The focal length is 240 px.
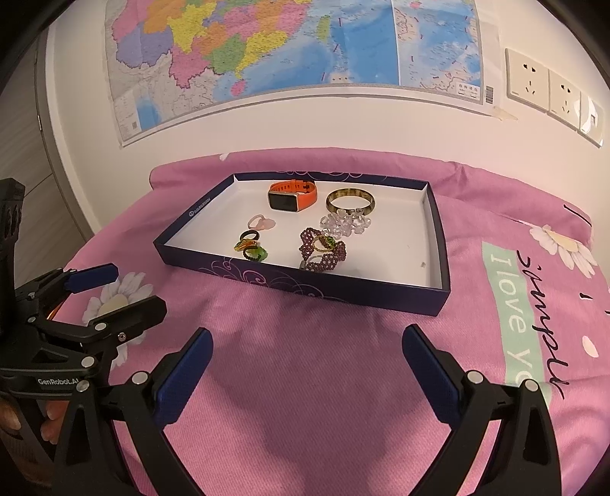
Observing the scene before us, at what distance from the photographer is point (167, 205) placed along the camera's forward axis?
1.269 feet

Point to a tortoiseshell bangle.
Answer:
[351, 202]

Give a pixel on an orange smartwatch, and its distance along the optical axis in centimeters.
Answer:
(289, 195), 27.7 centimeters

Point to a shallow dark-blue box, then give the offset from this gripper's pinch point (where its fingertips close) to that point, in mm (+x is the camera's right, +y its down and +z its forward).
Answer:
(178, 228), offset (-163, -81, 135)

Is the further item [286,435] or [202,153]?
[202,153]

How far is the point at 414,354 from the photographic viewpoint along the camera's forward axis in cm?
9.2

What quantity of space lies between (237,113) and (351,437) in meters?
0.493

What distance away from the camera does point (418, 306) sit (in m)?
0.159

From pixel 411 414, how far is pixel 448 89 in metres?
0.394

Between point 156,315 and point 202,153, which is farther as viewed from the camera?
point 202,153

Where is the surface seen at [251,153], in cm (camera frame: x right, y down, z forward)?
(-10.5, -21.1, 40.5)

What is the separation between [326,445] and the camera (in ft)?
0.352

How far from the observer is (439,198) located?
0.274 m

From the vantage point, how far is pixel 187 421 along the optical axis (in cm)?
12.0

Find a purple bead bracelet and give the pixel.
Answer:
(324, 250)

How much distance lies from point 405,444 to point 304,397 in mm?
72

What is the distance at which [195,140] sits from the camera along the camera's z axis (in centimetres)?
43.5

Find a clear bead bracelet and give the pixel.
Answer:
[345,224]

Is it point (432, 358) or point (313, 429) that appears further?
point (313, 429)

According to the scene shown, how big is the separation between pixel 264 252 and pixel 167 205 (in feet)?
0.952

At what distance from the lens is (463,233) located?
0.228 meters

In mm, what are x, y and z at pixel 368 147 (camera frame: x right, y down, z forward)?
(102, -191, 339)
